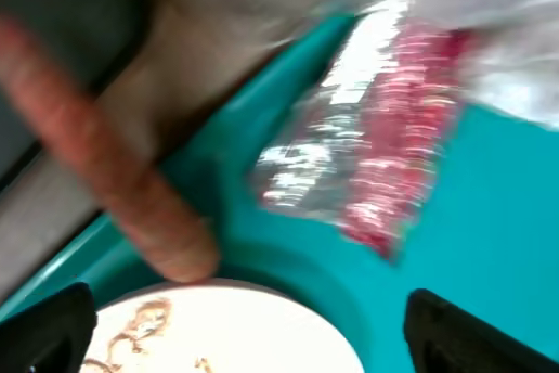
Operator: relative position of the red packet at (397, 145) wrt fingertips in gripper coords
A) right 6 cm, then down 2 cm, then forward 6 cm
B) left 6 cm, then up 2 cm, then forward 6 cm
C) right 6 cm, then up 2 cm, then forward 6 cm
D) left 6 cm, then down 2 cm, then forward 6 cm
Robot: C
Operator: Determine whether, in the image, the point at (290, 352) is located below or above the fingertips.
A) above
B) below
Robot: B
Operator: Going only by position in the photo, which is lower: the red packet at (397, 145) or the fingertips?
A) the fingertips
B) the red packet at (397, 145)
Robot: A
